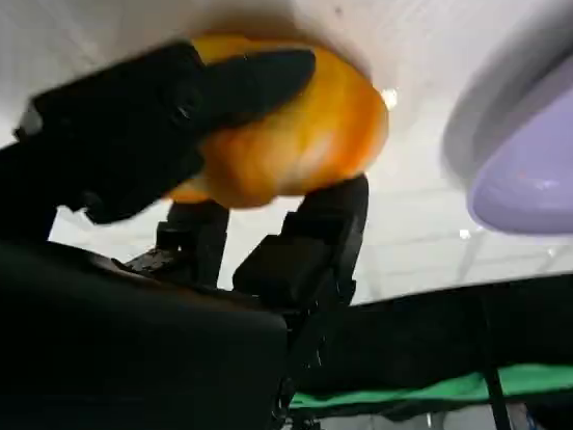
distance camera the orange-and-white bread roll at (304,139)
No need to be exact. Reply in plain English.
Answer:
Seen from the camera, the orange-and-white bread roll at (304,139) lies at a depth of 12 cm.
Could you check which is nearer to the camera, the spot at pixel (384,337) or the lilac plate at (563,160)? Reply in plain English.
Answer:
Measured from the camera, the closer of the spot at pixel (384,337) and the lilac plate at (563,160) is the lilac plate at (563,160).
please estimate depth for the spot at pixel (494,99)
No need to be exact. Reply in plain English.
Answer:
From the lens, the spot at pixel (494,99) is about 17 cm away.
